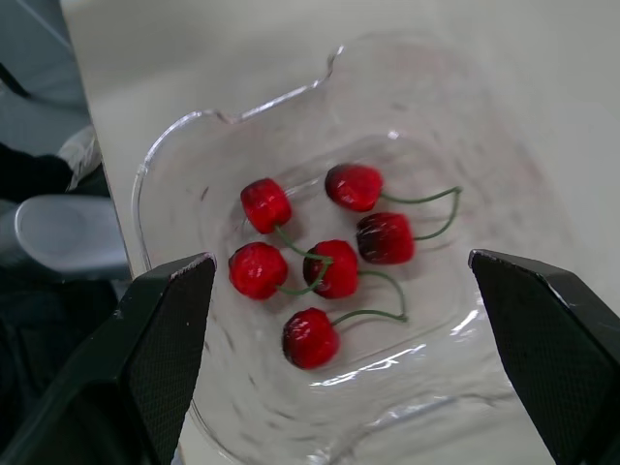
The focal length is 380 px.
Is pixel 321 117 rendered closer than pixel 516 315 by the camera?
No

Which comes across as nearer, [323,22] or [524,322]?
[524,322]

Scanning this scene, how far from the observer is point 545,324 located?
7.1cm

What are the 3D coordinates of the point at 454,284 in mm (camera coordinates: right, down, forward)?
(77, 27, 204)

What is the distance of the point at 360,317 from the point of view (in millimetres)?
209

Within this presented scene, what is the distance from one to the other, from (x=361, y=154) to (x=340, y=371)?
12.4 centimetres

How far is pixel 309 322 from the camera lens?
0.195 m

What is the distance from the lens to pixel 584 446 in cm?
6.2

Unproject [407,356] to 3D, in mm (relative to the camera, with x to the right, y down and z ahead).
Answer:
(51, 65, 200)

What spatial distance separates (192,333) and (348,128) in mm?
176

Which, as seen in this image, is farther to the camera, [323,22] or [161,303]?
[323,22]

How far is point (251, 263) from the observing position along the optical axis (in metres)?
0.200

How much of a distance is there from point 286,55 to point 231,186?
3.60 inches

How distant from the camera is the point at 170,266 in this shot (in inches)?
3.37

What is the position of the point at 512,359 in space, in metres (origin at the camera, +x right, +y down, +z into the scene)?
(0.044, 0.028, 0.082)

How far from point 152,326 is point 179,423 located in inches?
0.89

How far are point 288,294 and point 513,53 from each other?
0.192 meters

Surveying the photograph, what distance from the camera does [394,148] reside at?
221mm

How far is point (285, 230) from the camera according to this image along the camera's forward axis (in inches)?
8.81

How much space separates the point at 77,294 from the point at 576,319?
419 mm

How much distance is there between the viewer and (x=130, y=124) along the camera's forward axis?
0.248 meters
